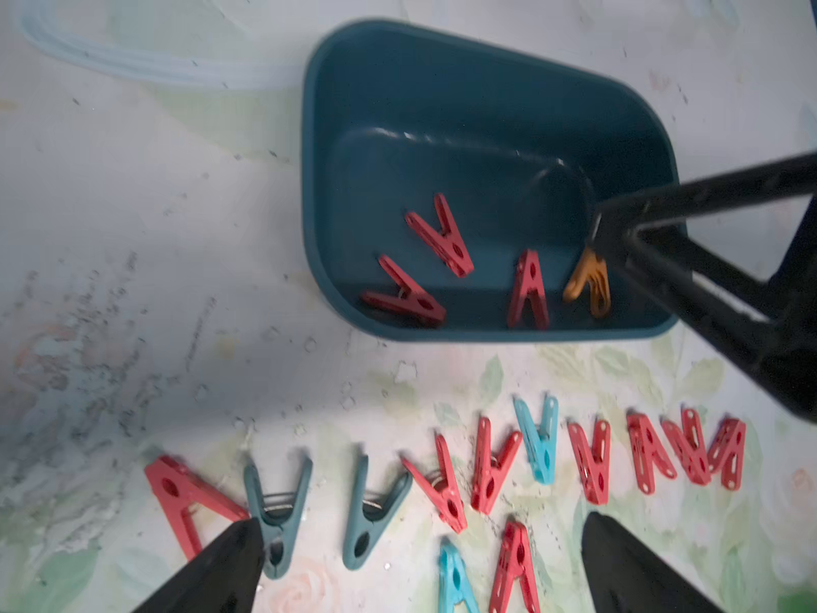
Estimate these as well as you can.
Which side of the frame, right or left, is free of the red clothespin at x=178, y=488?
right
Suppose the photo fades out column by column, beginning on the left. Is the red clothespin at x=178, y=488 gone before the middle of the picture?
yes
